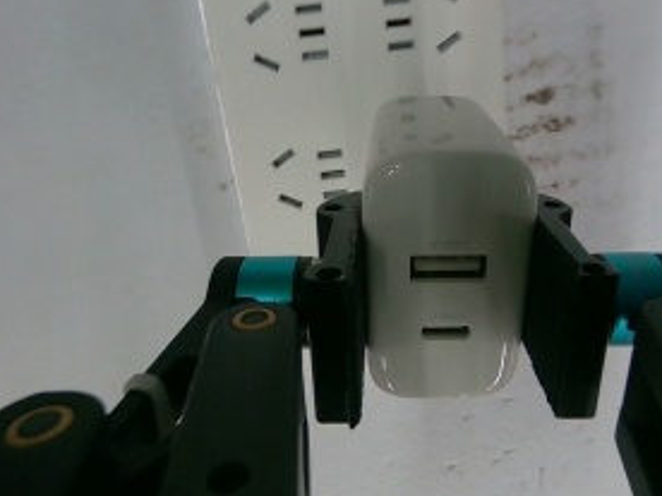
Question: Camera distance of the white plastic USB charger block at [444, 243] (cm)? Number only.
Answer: 9.3

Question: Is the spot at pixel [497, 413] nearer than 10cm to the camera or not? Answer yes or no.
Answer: No.

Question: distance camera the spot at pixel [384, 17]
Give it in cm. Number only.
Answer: 14.9

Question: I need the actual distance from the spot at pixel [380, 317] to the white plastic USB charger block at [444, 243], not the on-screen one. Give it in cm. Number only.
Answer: 2.0

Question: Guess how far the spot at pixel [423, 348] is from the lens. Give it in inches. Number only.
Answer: 4.1

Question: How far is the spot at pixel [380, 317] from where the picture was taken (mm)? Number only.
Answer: 102

